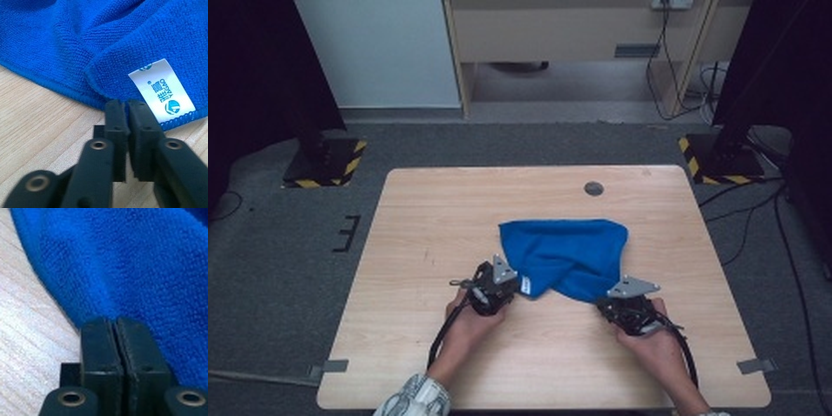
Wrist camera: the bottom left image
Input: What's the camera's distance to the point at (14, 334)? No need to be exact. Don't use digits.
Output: twelve centimetres
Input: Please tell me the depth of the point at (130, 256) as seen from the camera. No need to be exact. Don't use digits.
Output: twelve centimetres
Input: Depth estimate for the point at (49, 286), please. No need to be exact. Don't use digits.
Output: thirteen centimetres
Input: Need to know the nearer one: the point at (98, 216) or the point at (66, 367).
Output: the point at (66, 367)
